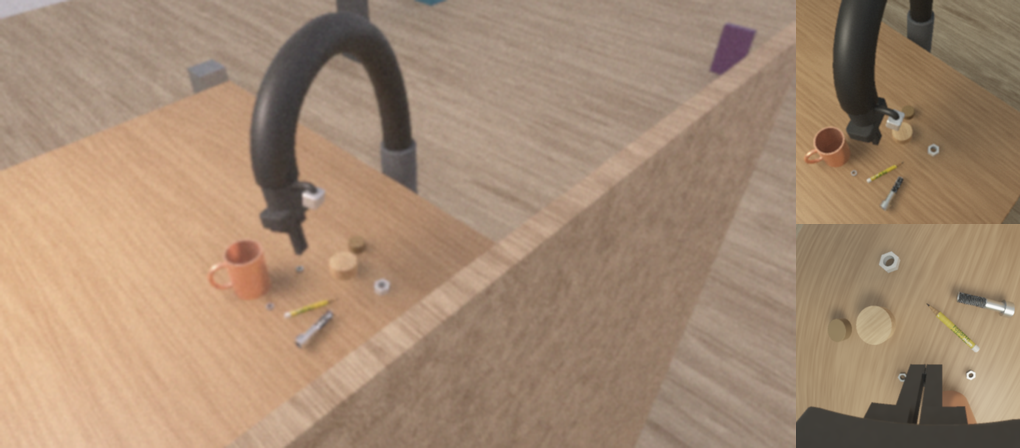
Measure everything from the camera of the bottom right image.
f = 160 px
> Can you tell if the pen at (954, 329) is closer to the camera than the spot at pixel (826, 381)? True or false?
true
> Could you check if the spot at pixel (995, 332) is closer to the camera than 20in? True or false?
true
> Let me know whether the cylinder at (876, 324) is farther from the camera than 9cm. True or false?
true
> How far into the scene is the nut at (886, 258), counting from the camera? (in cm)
~21.1cm
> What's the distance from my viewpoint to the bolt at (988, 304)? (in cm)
~18.7cm
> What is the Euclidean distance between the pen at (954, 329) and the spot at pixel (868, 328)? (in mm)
~119mm
